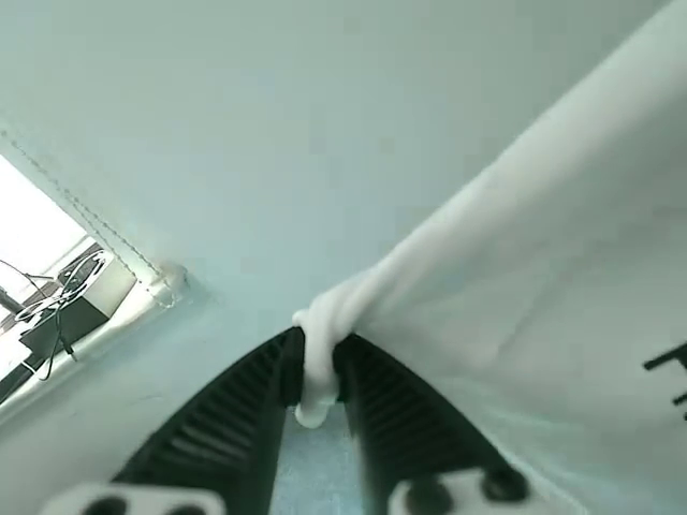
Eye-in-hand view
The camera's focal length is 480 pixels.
Prompt: What distance separates the spot at pixel (113,62) from the spot at pixel (487,77) (millimeters)? Leave out the unit.
Response: 378

Prompt: What depth does the camera see the spot at pixel (113,62) at (millimeters)? Leave out the unit.
Response: 489

Prompt: How far away from the viewer does the spot at pixel (150,158) sit (millimeters)? Leave out the unit.
Response: 543

